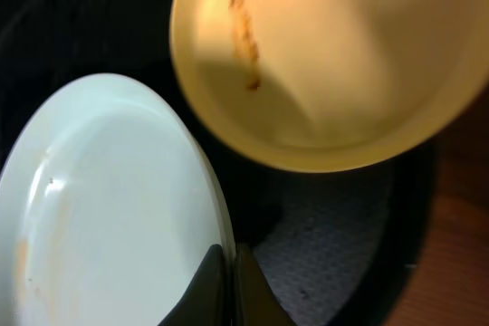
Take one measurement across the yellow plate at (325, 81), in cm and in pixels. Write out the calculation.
Physical span ≈ 16.7 cm
Edges: (181, 86), (484, 86)
Apparent span = 484 - 181 = 303 px
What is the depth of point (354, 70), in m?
0.182
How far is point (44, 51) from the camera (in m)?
0.230
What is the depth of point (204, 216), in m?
0.117
